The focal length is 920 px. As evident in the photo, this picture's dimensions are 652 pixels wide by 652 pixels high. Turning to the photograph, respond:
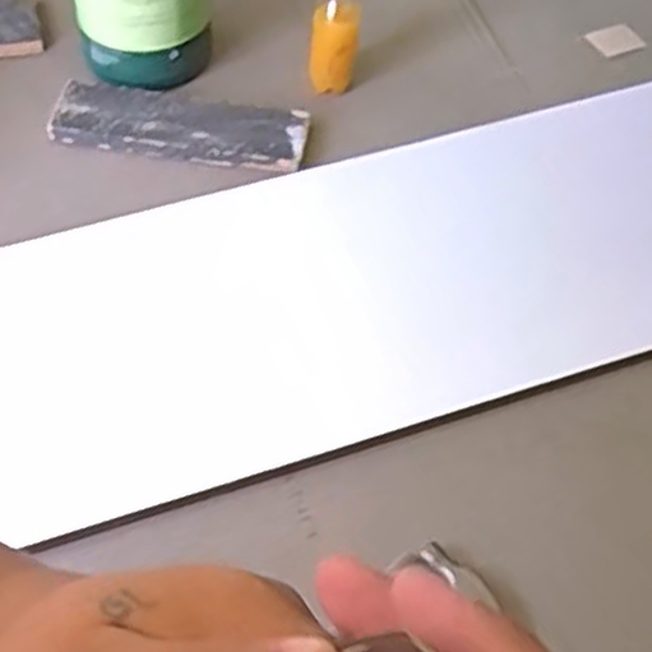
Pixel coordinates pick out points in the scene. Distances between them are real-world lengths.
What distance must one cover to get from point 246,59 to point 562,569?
688 mm

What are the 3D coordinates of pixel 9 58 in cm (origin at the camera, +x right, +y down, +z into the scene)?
(-40.1, -33.8, 113.0)

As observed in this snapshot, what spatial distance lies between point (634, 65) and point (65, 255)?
0.752 m

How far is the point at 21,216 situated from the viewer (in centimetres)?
102.2

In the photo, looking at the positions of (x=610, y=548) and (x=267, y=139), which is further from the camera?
(x=267, y=139)

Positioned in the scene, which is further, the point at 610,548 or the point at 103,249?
the point at 103,249

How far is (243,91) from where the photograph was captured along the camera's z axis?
1113 mm

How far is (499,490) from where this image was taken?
858 mm

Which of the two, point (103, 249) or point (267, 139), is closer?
point (103, 249)

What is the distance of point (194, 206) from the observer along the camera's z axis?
98.4 centimetres

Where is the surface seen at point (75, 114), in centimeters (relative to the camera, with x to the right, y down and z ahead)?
(-29.5, -24.8, 105.7)

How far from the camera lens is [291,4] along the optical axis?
1276mm

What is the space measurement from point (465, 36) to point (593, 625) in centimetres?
77.6

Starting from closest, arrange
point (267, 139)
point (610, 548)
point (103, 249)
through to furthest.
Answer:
1. point (610, 548)
2. point (103, 249)
3. point (267, 139)

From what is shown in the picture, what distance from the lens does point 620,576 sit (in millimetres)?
823

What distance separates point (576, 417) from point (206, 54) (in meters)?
0.622

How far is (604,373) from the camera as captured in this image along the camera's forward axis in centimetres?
93.0

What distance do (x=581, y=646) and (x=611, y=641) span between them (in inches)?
1.08

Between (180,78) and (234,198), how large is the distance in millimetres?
222

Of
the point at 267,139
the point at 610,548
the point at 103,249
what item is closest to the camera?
the point at 610,548

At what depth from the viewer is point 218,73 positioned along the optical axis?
3.715 ft

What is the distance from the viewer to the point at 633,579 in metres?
0.821

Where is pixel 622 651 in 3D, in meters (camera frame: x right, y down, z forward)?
(0.238, 0.268, 0.781)
